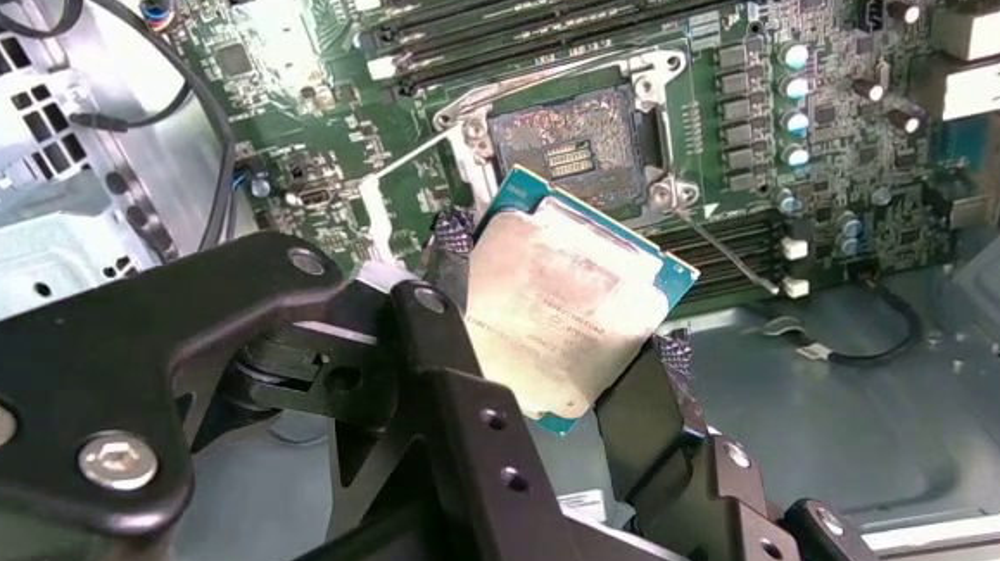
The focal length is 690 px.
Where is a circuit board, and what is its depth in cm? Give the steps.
Pixel: (686, 87)
Edge pixels: (235, 127), (983, 127)
Size in the image = 983 - 235 = 748 px
True size ≈ 30.2 cm
Depth = focal length * true size / size in the image = 690 * 30.2 / 748 = 27.9 cm
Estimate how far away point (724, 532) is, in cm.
9.6
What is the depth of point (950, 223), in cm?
27.7
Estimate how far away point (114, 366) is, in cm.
7.0
